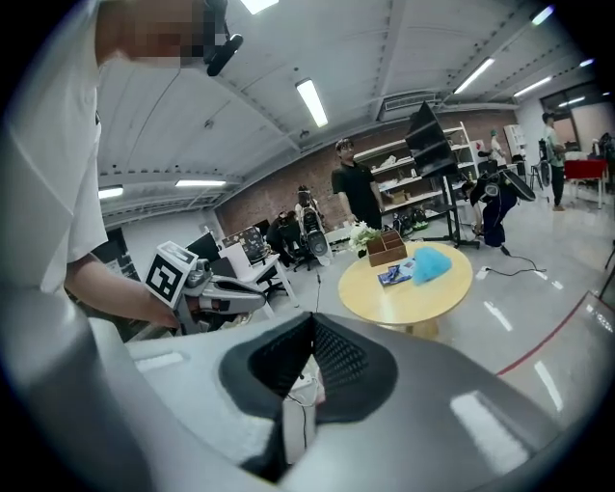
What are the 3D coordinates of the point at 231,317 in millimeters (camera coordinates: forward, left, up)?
(239, 140, -133)

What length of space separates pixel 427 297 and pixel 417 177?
3300mm

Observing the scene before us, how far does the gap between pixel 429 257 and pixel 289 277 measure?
8.973 feet

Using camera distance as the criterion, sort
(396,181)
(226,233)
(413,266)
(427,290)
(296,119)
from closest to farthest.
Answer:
(427,290), (413,266), (296,119), (396,181), (226,233)

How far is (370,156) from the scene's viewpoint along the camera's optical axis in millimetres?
2910

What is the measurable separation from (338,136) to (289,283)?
3.634 meters

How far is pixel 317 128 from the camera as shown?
2.883 m

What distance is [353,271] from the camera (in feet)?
2.533

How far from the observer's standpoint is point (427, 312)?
0.338 m

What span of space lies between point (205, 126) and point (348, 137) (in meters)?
3.143

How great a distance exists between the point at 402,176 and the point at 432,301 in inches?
140.57

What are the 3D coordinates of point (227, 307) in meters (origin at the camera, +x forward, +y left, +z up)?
(0.203, 0.124, -0.096)

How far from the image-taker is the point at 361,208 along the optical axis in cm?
145.4

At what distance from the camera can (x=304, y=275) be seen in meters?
2.789

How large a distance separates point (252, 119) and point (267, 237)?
7.662ft

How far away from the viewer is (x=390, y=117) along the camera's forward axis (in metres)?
2.470

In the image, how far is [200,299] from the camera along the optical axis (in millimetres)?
186

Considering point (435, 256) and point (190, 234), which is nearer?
point (435, 256)

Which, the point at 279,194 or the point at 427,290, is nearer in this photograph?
the point at 427,290

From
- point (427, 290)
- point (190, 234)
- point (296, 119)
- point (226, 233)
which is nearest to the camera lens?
point (427, 290)

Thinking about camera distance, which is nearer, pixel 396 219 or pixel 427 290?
pixel 427 290

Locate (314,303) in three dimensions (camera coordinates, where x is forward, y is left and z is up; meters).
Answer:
(1.825, -0.092, -0.748)

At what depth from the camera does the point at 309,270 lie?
2.936 meters
